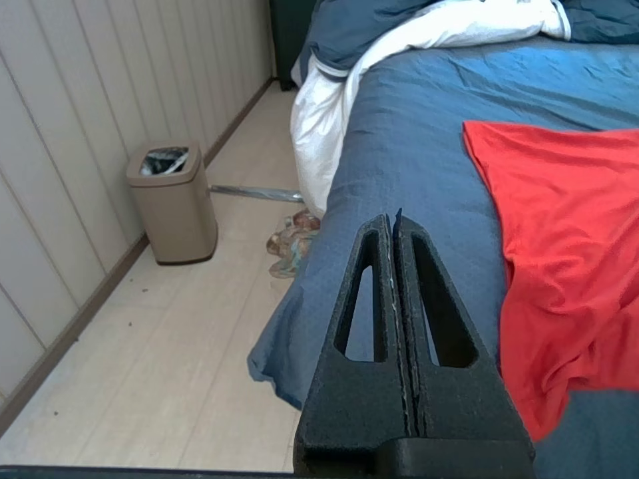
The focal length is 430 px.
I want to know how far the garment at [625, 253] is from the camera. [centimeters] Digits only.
38.1

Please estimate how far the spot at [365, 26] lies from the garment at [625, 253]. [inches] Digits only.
29.0

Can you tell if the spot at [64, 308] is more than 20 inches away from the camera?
yes

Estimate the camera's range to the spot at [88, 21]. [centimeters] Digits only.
114.1

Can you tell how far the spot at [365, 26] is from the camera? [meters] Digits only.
0.920

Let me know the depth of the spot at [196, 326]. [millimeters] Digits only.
1207

